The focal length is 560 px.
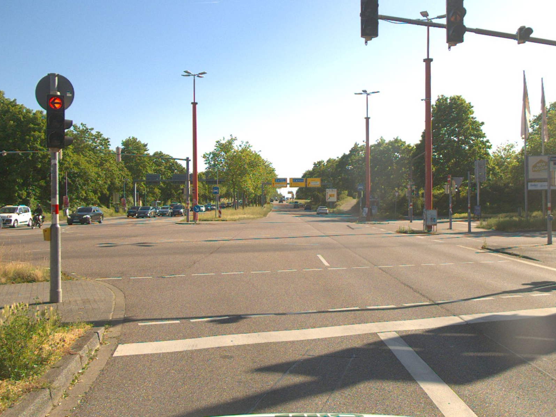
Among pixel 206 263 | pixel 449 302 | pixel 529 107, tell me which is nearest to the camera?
pixel 449 302

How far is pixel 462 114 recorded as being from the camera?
66.1m

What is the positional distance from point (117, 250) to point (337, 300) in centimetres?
1177

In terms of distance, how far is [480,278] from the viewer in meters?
12.3

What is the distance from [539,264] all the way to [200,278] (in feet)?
31.0

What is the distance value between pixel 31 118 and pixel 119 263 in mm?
57420

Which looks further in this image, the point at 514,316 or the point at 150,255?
the point at 150,255

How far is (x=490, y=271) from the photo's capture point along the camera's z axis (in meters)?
13.6

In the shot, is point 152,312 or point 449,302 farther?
point 449,302

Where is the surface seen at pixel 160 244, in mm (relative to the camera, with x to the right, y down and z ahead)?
(-4541, 1314, 21759)

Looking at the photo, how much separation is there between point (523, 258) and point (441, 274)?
5502mm

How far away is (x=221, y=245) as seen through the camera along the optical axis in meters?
21.3

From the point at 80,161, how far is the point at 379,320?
76.6m

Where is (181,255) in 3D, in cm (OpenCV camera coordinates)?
(-291, 137, 1707)

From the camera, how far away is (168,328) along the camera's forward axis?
7.02m

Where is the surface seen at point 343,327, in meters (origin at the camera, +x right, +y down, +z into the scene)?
(0.83, 1.44, 7.11)

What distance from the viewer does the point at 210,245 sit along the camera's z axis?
21.3 m

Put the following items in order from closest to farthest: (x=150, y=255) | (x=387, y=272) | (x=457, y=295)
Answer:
(x=457, y=295) → (x=387, y=272) → (x=150, y=255)

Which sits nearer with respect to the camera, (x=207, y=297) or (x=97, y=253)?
(x=207, y=297)

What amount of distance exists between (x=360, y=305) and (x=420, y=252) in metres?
10.7

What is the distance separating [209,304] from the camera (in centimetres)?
889

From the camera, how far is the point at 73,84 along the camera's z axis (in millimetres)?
9197

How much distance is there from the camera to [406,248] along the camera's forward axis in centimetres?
2051
